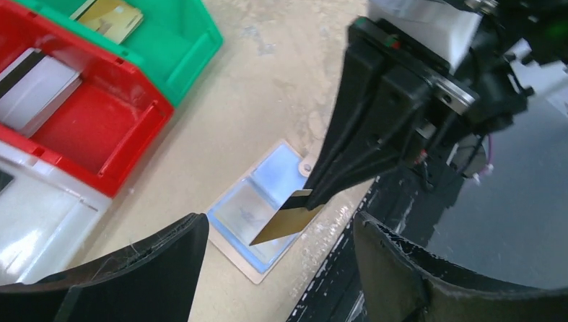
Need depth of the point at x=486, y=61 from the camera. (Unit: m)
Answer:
About 0.197 metres
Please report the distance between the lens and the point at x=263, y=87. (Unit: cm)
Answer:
About 44.4 centimetres
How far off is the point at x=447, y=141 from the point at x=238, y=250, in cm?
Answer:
About 35.8 centimetres
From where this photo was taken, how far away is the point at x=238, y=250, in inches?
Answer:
About 14.1 inches
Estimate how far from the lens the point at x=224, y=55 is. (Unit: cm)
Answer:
About 44.4 centimetres
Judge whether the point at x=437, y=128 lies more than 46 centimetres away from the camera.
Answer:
Nope
